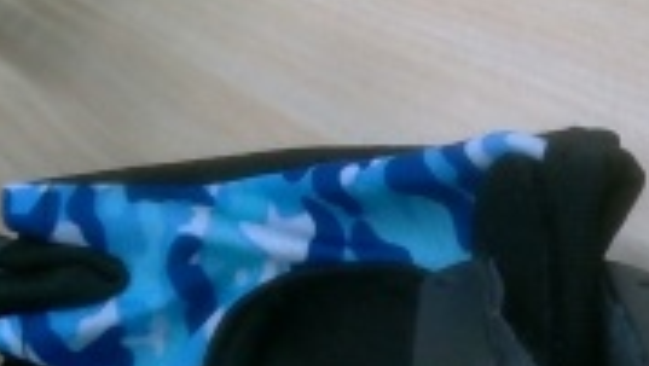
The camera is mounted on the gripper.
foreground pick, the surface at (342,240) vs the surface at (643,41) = the surface at (342,240)
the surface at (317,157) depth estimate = 109 millimetres
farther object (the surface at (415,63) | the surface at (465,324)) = the surface at (415,63)
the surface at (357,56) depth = 188 millimetres
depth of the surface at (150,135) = 212 millimetres
